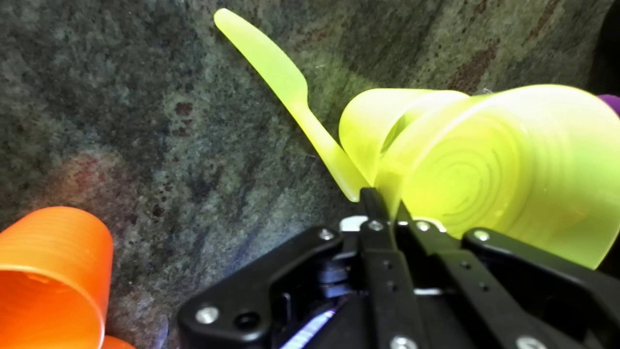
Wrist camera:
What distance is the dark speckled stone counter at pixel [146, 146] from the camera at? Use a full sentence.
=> Measured from the camera, the dark speckled stone counter at pixel [146, 146] is 23.2 cm away.
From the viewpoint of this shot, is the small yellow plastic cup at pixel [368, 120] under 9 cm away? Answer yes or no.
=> no
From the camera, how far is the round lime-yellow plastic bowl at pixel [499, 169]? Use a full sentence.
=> In camera coordinates, the round lime-yellow plastic bowl at pixel [499, 169] has a depth of 19.7 cm.
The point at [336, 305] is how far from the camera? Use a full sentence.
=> Looking through the camera, the point at [336, 305] is about 12.2 cm away.
